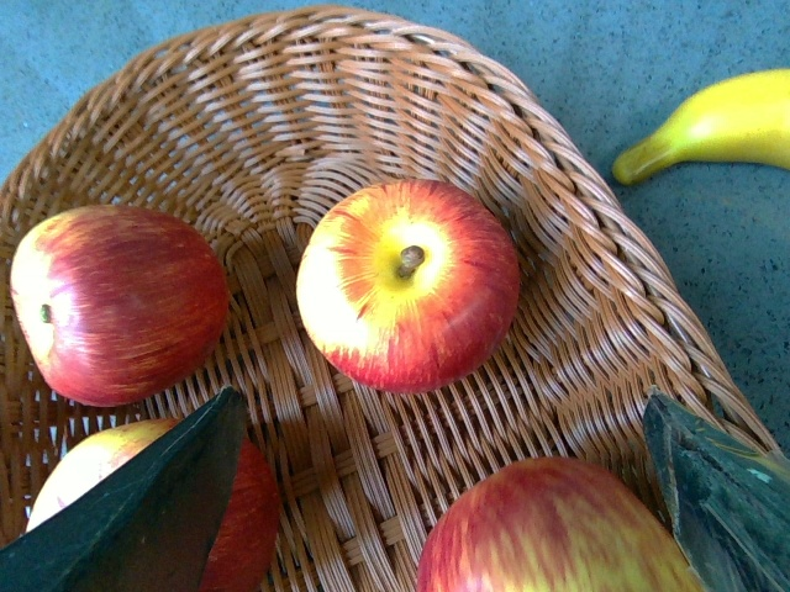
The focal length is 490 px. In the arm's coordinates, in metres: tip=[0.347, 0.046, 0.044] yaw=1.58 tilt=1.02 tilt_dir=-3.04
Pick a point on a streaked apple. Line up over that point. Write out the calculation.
Streaked apple: at (552, 524)
Going straight down, the gripper lands at: (451, 479)
Offset right in the picture ~ 0.023 m
Offset up in the picture ~ -0.021 m
Picture right, in the arm's axes = (cos(yaw), sin(yaw)) = (cos(1.58), sin(1.58)) = (-0.009, 1.000)
Picture up, in the arm's axes = (-sin(yaw), cos(yaw)) = (-1.000, -0.009)
Move = offset right * picture right + offset up * picture up = 0.023 * (-0.009, 1.000) + (-0.021) * (-1.000, -0.009) = (0.021, 0.023) m
Target = tip + move = (0.347, 0.046) + (0.021, 0.023) = (0.368, 0.069) m
Distance to move = sqrt(0.021**2 + 0.023**2) = 0.031 m
Lined up already (within 0.02 m)? 0.031 >= 0.02, so no
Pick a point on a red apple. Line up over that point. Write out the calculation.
Red apple: at (407, 280)
Going straight down, the gripper lands at: (451, 479)
Offset right in the picture ~ -0.009 m
Offset up in the picture ~ 0.043 m
Picture right, in the arm's axes = (cos(yaw), sin(yaw)) = (cos(1.58), sin(1.58)) = (-0.009, 1.000)
Picture up, in the arm's axes = (-sin(yaw), cos(yaw)) = (-1.000, -0.009)
Move = offset right * picture right + offset up * picture up = -0.009 * (-0.009, 1.000) + 0.043 * (-1.000, -0.009) = (-0.043, -0.009) m
Target = tip + move = (0.347, 0.046) + (-0.043, -0.009) = (0.304, 0.037) m
Distance to move = sqrt((-0.043)**2 + (-0.009)**2) = 0.044 m
Lined up already (within 0.02 m)? 0.044 >= 0.02, so no
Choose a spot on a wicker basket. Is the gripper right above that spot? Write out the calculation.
Wicker basket: at (237, 128)
Going straight down, the gripper lands at: (451, 479)
Offset right in the picture ~ -0.098 m
Offset up in the picture ~ 0.160 m
Picture right, in the arm's axes = (cos(yaw), sin(yaw)) = (cos(1.58), sin(1.58)) = (-0.009, 1.000)
Picture up, in the arm's axes = (-sin(yaw), cos(yaw)) = (-1.000, -0.009)
Move = offset right * picture right + offset up * picture up = -0.098 * (-0.009, 1.000) + 0.160 * (-1.000, -0.009) = (-0.159, -0.099) m
Target = tip + move = (0.347, 0.046) + (-0.159, -0.099) = (0.188, -0.053) m
Distance to move = sqrt((-0.159)**2 + (-0.099)**2) = 0.187 m
Lined up (within 0.02 m)? 0.187 >= 0.02, so no
